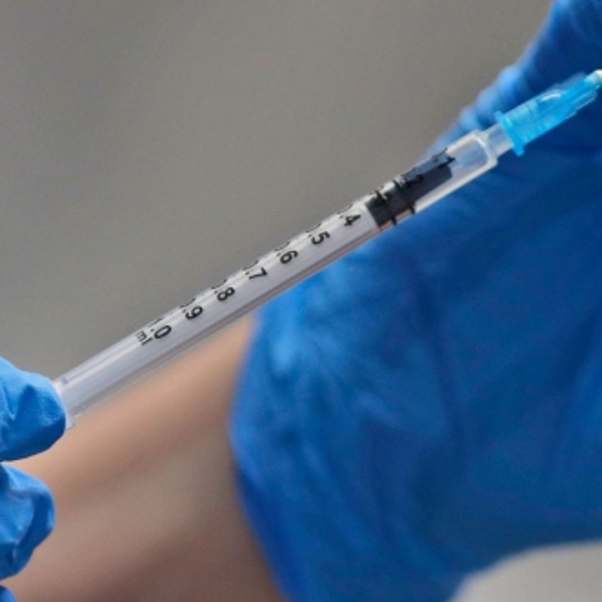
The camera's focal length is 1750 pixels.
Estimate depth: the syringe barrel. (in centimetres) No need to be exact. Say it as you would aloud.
twenty-six centimetres

